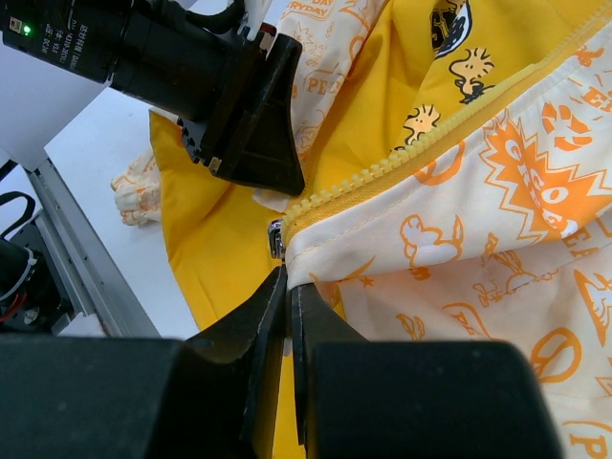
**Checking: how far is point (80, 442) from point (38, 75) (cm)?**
76.5cm.

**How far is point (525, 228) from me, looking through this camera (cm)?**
15.2cm.

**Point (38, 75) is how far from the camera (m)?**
0.605m.

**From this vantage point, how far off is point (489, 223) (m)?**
0.149m.

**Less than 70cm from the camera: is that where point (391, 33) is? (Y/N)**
Y.

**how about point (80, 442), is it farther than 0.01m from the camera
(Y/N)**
Y.

